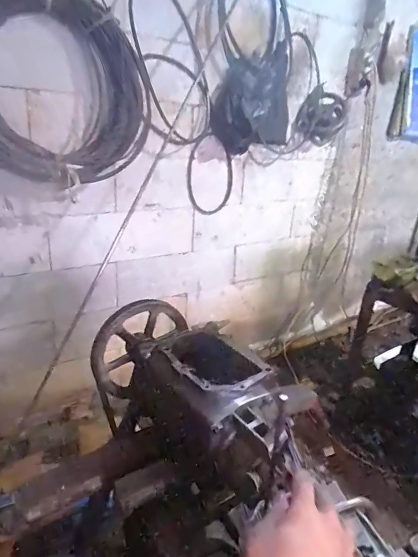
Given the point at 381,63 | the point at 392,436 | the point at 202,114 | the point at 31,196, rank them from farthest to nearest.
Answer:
the point at 381,63
the point at 392,436
the point at 202,114
the point at 31,196

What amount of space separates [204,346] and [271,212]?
1.239m

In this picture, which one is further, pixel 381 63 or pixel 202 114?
pixel 381 63

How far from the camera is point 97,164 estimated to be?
1.232 m

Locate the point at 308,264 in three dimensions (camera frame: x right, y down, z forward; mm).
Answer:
(537, -74, 2082)

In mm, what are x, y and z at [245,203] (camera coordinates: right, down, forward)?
(163, -339, 1744)

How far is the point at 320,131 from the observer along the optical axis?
1.767 m

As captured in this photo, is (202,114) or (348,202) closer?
(202,114)

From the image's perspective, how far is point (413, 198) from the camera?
2.507 meters

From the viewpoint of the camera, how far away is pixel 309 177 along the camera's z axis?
1886 millimetres

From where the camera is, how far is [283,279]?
2037 millimetres

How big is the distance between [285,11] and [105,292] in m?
1.273

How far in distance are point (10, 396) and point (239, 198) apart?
1.240 m

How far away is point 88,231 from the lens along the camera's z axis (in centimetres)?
143.5

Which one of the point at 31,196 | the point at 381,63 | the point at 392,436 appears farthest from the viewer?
the point at 381,63

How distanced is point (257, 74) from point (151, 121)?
47.3 cm

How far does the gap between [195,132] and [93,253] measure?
60.3 centimetres

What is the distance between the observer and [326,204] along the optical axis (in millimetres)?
2032

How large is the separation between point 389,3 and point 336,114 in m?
0.579

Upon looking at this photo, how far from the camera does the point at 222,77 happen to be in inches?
53.26

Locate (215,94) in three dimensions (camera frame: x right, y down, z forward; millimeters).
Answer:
(23, -666, 1398)

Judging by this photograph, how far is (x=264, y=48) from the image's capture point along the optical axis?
1.495 metres

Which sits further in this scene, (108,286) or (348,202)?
(348,202)
